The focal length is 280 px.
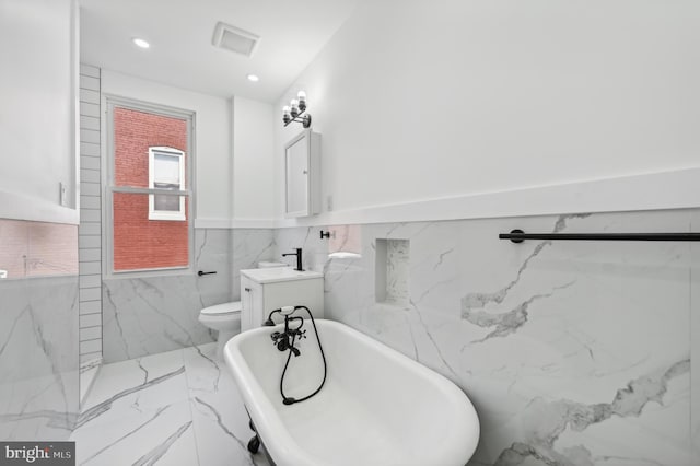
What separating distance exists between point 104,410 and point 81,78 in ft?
8.87

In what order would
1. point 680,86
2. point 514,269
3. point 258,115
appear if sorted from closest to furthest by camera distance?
point 680,86
point 514,269
point 258,115

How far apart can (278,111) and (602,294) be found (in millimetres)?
3199

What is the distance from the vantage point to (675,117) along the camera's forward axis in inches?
28.3

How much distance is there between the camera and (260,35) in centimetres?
213

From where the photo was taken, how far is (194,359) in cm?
269

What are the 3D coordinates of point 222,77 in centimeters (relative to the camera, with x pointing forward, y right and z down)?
(269, -122, -149)

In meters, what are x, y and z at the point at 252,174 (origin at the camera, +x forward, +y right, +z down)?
(3.16, -1.10, -0.66)

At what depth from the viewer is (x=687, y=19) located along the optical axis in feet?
2.30

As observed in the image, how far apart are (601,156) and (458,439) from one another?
95 centimetres

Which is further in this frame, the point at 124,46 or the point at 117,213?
the point at 117,213

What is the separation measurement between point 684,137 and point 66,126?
265cm

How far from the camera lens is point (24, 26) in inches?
39.3

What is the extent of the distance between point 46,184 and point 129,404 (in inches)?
64.3

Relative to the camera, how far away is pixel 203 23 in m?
2.01

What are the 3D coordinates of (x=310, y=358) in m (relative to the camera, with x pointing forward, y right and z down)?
(1.83, -0.26, 0.82)

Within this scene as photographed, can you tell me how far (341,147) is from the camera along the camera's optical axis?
6.71 ft

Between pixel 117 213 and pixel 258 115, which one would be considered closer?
pixel 117 213

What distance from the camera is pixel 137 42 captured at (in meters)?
2.19

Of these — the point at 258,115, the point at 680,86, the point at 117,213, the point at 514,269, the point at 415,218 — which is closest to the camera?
the point at 680,86

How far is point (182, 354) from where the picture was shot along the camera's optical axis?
109 inches

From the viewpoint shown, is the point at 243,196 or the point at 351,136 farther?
the point at 243,196

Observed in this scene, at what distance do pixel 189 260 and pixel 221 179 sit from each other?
93cm
